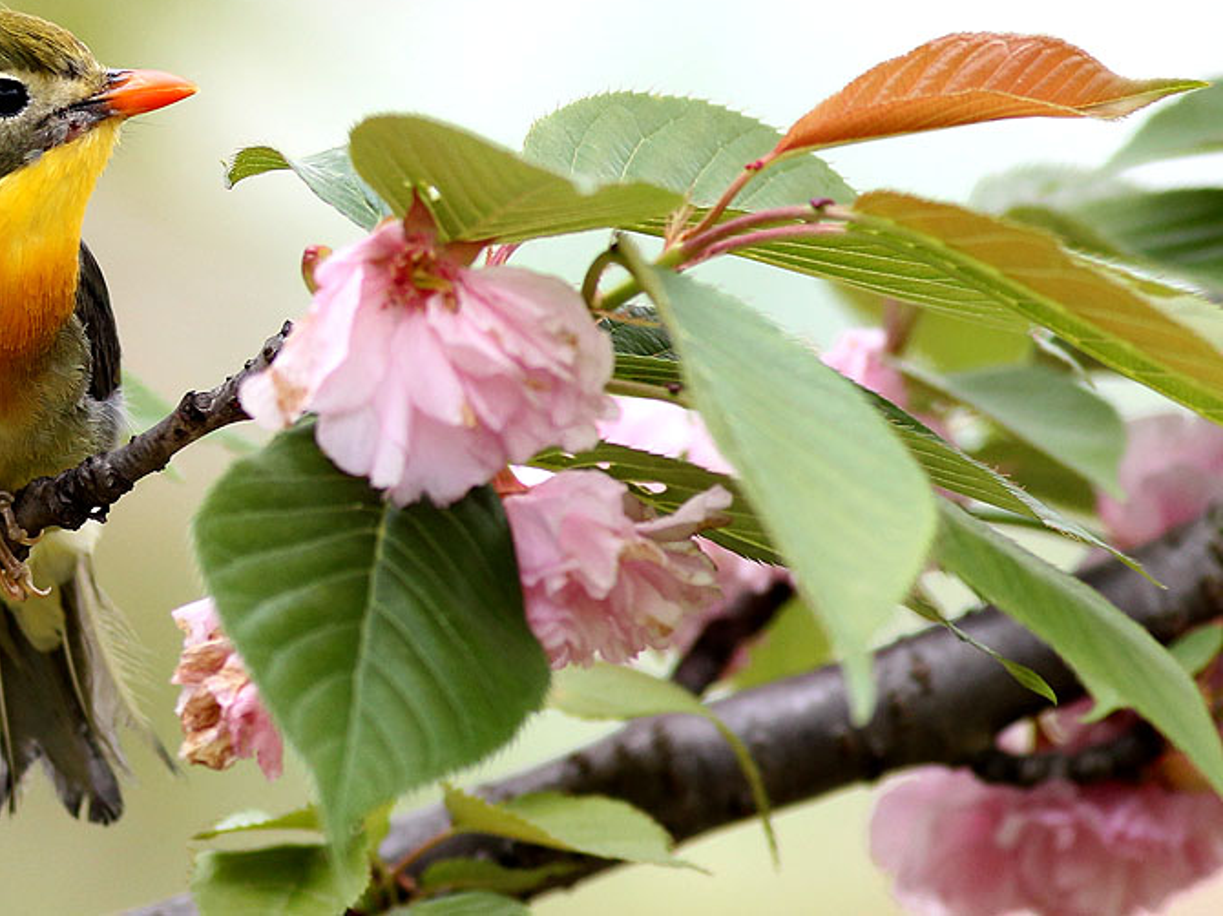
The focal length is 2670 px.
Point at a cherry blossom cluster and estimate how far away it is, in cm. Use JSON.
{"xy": [455, 431], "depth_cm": 34.3}
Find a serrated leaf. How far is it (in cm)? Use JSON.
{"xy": [805, 466], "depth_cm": 30.5}
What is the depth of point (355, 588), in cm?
33.5
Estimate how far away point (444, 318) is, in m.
0.340
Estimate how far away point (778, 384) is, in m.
0.315
